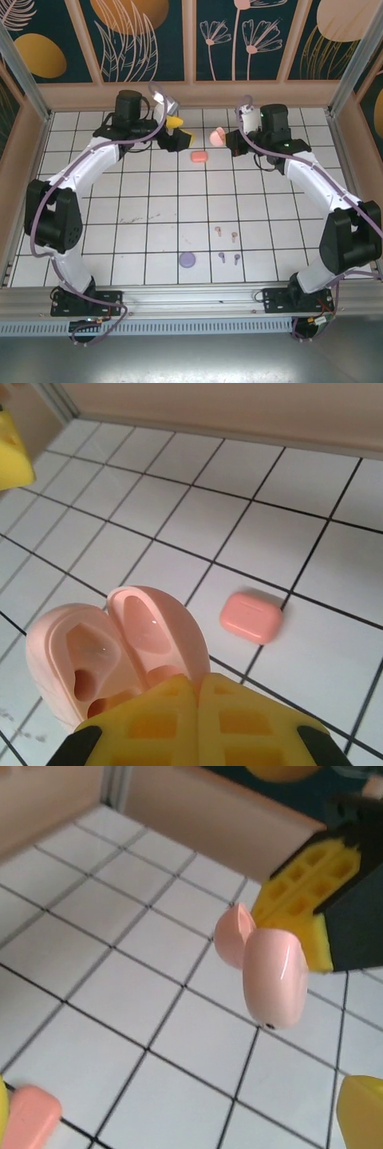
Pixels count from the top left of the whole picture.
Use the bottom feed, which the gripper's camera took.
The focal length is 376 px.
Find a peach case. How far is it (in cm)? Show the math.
Location: (274, 976)
Opposite edges: (235, 904), (298, 1021)
Size in the image = √((298 - 235)² + (1021 - 904)²) = 133 px
Physical size ≈ 5.4 cm
Depth = focal length × physical size / size in the image = 376 × 5.4 / 133 = 15.3 cm
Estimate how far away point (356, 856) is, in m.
0.164
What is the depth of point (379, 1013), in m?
0.514
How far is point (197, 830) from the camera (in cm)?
72.1
